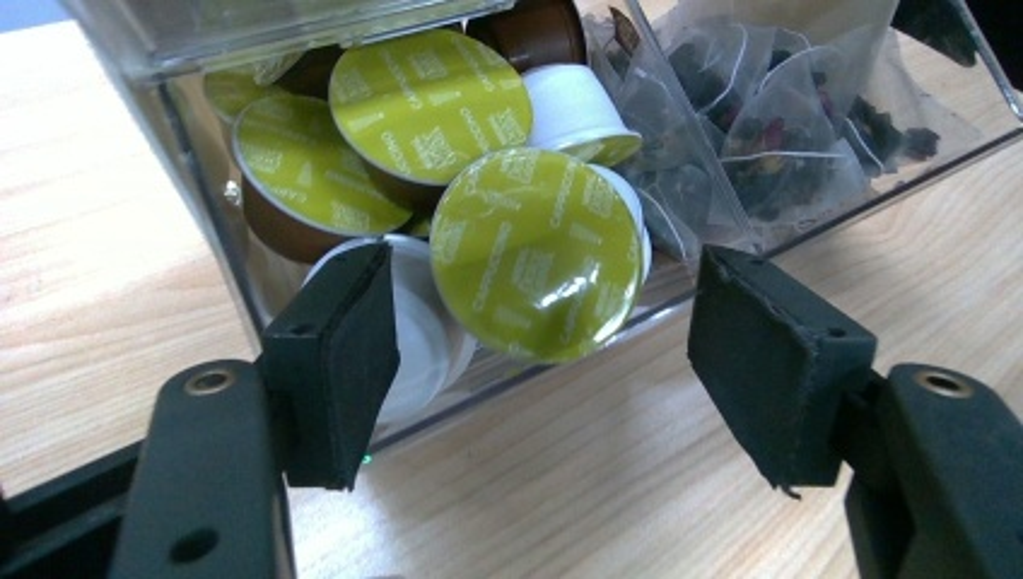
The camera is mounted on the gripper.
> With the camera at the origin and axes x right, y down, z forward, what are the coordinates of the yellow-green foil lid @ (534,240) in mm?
(5, -12, 124)
